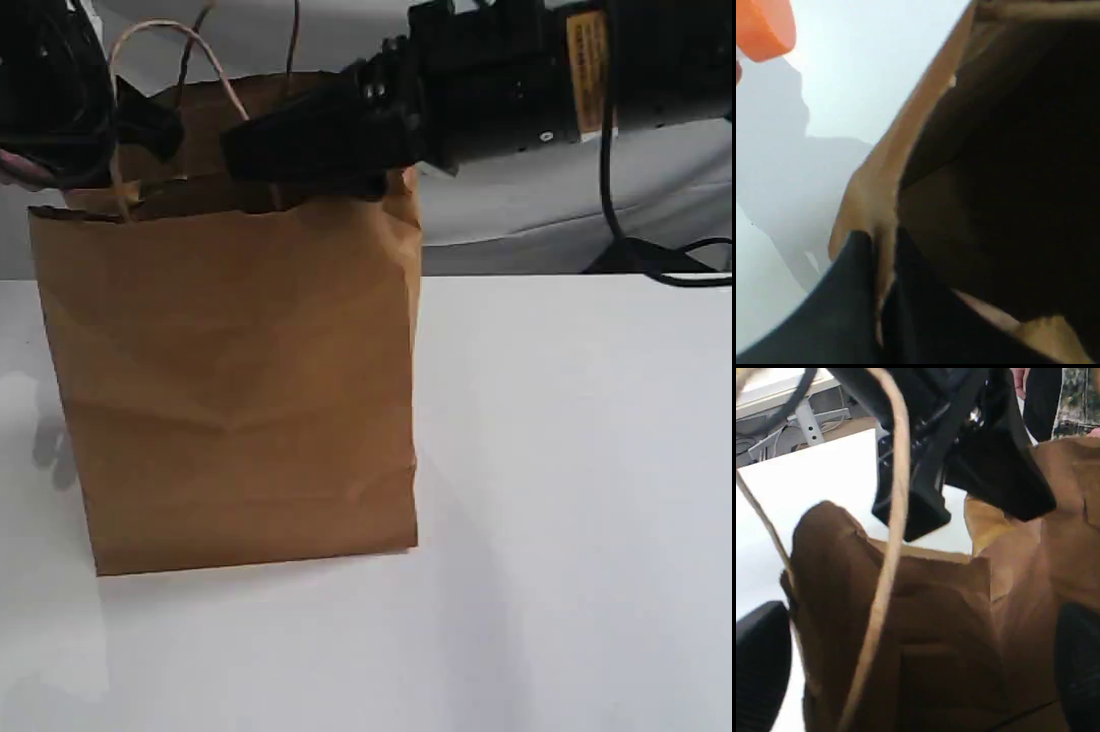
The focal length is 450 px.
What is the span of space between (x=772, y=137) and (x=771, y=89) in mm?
39

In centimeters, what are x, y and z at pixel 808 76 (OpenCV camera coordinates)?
(-8.6, -8.3, 34.8)

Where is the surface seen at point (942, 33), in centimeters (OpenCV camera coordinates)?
(1.9, -11.5, 35.0)

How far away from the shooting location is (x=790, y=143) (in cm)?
34.3

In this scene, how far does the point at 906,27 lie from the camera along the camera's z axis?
0.351m

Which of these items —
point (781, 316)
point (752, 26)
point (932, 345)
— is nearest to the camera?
point (932, 345)

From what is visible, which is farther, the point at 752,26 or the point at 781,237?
the point at 781,237

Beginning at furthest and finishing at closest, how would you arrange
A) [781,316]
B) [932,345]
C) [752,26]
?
[781,316] → [752,26] → [932,345]

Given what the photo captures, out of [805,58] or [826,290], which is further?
[805,58]

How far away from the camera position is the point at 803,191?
340 millimetres

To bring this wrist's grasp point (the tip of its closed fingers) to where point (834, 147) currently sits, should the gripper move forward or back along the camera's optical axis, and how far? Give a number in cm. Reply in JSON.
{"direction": "forward", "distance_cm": 22.0}

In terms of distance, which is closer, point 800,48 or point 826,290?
point 826,290

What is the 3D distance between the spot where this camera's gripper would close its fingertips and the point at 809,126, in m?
0.242

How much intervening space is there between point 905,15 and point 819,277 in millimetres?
211

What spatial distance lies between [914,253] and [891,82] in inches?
10.27

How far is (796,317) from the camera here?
76 mm

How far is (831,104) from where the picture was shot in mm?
346

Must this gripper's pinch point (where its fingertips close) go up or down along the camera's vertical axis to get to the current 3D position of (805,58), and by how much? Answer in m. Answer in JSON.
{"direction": "up", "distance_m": 0.120}

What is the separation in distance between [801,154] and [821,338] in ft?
0.944

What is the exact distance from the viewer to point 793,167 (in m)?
0.342

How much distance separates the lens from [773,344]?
66mm

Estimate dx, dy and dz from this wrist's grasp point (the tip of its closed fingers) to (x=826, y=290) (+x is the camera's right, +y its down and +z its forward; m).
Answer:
(-0.005, -0.002, -0.038)

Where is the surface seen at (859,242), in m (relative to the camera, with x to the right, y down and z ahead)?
(-0.014, 0.014, 0.108)

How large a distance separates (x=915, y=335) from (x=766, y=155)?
0.978ft

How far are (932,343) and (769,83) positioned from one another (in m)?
0.319

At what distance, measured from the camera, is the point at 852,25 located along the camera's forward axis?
351mm

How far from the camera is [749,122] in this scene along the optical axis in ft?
1.129
